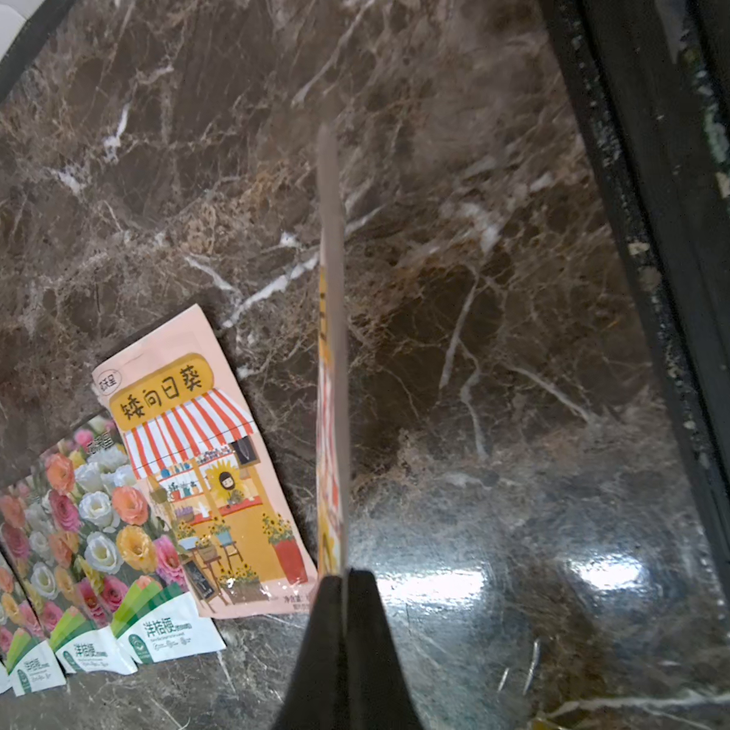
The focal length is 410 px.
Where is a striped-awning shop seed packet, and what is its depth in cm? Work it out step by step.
Location: (168, 391)
Edge pixels: (140, 339), (267, 612)
Size in the image = √((267 - 140)² + (612 - 339)²) = 301 px
Real size ≈ 17.3 cm
Depth = focal length × real size / size in the image = 410 × 17.3 / 301 = 23.6 cm
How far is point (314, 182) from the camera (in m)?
0.18
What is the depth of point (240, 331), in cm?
21.6
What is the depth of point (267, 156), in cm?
18.6
